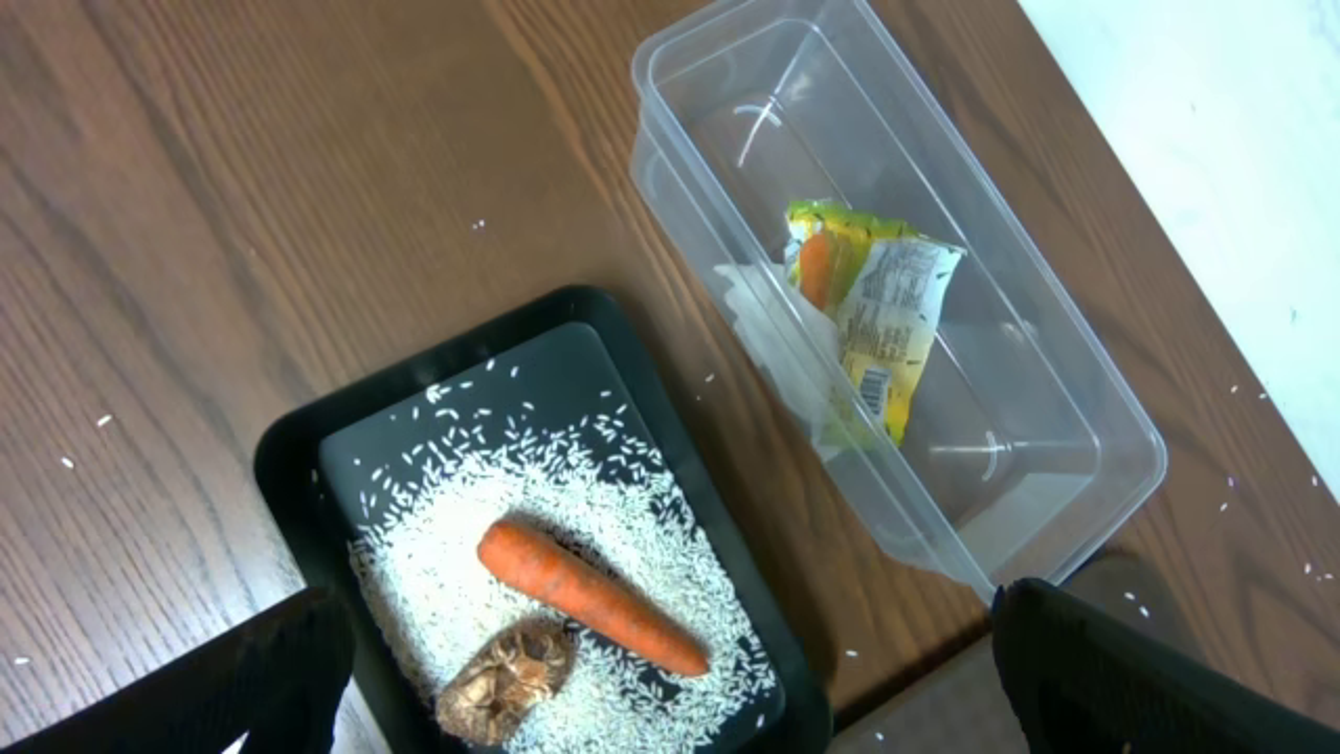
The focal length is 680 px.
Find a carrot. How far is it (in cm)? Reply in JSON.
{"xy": [524, 556], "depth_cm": 33.2}
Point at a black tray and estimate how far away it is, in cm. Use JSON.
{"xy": [327, 430], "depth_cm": 34.1}
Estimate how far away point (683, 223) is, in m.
0.381
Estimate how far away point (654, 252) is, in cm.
40.4
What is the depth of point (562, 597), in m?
0.336
